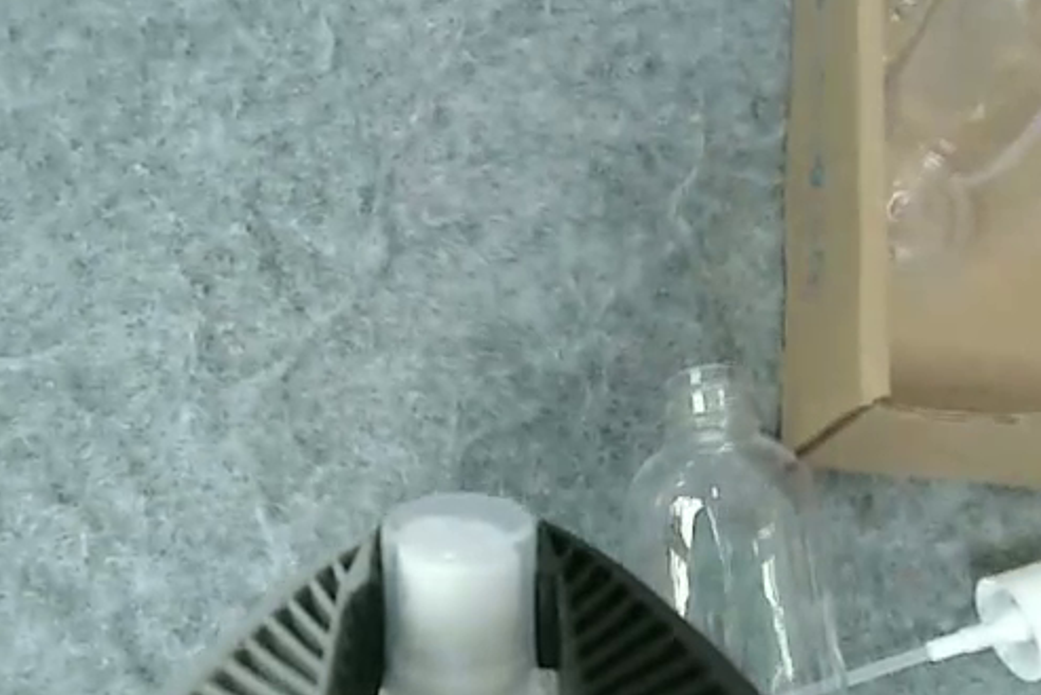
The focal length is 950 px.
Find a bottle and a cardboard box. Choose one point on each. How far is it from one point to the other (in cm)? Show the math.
Bottle: pixel (721, 520), depth ≈ 22.7 cm
Cardboard box: pixel (1039, 370), depth ≈ 24.9 cm
Gap in the image plane ≈ 9.5 cm
Depth gap = 24.9 - 22.7 = 2.2 cm
Total distance = √(gap in the image plane² + depth gap²) = √(9.5² + 2.2²) = 9.8 cm
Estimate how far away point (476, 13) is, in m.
0.278
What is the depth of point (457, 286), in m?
0.255
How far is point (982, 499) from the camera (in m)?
0.232
